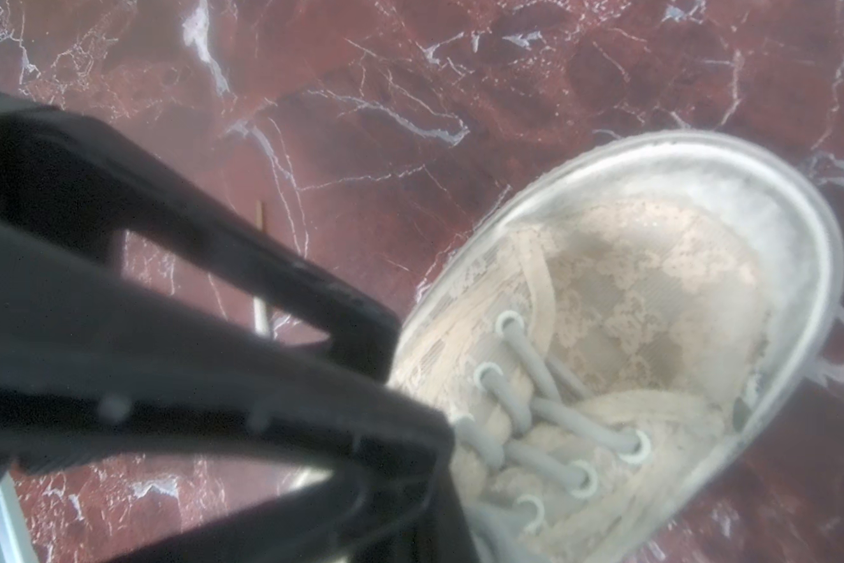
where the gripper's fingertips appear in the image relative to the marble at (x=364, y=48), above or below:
below
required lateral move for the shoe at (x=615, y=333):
right
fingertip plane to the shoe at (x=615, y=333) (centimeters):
4.2
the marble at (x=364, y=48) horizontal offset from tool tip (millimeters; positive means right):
-24
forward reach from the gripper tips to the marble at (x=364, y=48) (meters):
0.177
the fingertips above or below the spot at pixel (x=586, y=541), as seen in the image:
above
